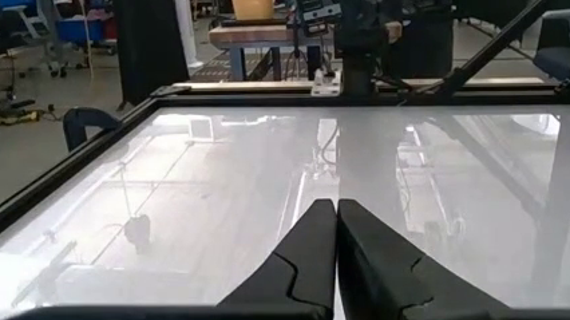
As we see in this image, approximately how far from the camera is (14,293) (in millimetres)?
355

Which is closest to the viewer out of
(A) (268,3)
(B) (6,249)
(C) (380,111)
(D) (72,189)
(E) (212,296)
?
(E) (212,296)

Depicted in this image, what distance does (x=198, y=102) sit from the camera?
30.80 inches

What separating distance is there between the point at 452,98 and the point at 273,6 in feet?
4.580

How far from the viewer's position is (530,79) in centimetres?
76.7

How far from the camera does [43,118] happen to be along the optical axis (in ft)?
11.834

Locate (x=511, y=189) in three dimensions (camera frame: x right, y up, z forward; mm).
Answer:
(240, -31, 450)

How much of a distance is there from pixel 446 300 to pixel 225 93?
2.596 ft

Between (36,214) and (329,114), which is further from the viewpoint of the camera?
(329,114)

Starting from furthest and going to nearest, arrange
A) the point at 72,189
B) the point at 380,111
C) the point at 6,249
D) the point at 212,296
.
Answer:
the point at 380,111
the point at 72,189
the point at 6,249
the point at 212,296

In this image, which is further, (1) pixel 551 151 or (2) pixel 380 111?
(2) pixel 380 111

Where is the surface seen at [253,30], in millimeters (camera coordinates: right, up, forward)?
(-128, 534, 1771)

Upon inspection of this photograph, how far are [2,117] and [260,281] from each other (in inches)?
168.14

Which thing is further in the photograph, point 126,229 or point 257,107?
point 257,107

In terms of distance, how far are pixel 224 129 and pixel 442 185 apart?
341 millimetres

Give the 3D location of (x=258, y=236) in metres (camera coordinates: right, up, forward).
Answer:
(-0.024, -0.070, 0.405)

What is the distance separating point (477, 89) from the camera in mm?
735

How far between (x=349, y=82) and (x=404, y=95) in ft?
0.309

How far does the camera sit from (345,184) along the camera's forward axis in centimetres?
48.3

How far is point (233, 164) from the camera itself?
55.0cm

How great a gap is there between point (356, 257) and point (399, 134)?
0.545 m

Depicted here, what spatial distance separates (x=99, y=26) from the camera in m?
4.547

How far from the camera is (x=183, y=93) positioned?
32.63 inches
